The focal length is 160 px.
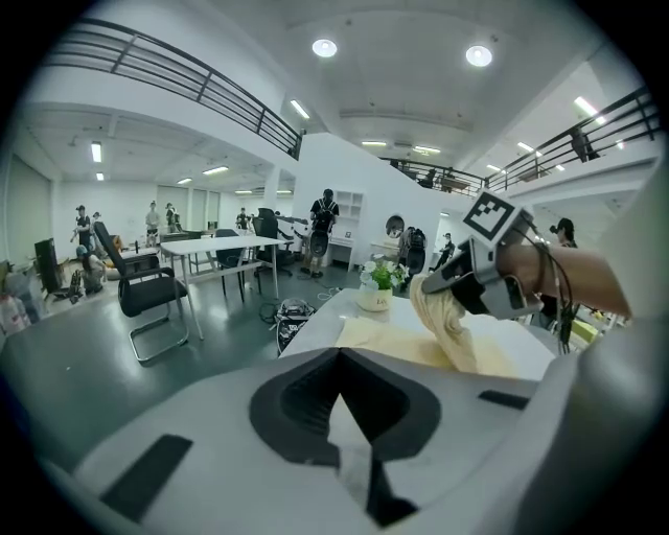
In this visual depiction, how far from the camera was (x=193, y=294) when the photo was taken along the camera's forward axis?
1.679m

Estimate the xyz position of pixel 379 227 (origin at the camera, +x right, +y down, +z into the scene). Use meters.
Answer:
(1.085, -1.036, 3.814)

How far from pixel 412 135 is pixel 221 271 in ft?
28.603

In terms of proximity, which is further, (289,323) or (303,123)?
(303,123)

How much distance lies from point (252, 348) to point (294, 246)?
307.4cm

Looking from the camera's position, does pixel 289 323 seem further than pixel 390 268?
Yes

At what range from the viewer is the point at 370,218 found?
3829 mm

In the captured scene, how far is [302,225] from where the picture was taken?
3.978 meters

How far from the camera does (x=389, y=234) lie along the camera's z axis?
12.429 ft

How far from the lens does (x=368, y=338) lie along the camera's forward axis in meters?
0.350

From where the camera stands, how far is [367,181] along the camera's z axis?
3.650 meters

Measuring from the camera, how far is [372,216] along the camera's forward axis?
12.484ft

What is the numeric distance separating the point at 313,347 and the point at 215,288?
7.660 feet

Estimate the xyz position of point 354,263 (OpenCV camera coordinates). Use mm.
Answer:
(482, -122, 4151)

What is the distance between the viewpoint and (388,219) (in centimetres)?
372.3

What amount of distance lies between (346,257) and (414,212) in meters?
2.105

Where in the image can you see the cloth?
(446, 324)

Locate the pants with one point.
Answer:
(387, 341)

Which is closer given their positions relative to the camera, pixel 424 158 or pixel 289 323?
pixel 289 323
